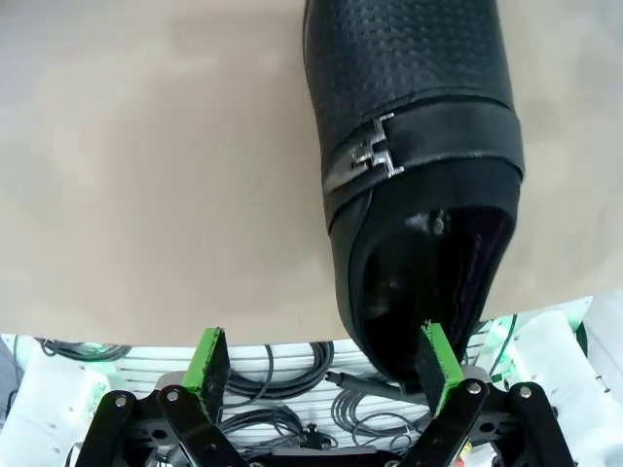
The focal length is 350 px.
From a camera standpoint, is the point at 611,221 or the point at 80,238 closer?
the point at 80,238

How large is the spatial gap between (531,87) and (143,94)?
23.6 centimetres

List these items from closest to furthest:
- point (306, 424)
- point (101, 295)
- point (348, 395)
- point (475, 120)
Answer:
1. point (475, 120)
2. point (101, 295)
3. point (348, 395)
4. point (306, 424)

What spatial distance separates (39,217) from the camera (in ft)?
0.648

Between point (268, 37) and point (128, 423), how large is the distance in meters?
0.180

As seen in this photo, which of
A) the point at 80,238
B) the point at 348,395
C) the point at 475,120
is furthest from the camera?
the point at 348,395

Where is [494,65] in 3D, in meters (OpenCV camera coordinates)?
(0.075, -0.071, 0.120)

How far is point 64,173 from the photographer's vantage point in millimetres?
185

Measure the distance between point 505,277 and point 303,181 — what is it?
0.184m

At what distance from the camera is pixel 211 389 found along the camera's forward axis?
110 millimetres

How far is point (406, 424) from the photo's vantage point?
61.0cm

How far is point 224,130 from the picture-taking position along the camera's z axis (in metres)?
0.185

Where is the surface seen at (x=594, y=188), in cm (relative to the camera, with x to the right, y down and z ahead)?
(23.3, -4.0, 22.1)

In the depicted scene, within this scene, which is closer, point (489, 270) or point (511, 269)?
point (489, 270)

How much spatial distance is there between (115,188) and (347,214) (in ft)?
0.488

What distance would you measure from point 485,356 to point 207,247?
50.2 cm

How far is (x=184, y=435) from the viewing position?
0.077 meters

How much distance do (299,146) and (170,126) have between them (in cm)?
7.4

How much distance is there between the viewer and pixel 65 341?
0.258 metres

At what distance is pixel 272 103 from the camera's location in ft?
0.591

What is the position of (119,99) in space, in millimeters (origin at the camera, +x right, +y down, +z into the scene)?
(-109, -78, 169)

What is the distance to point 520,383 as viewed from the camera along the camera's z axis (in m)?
0.090

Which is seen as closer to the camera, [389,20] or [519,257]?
[389,20]
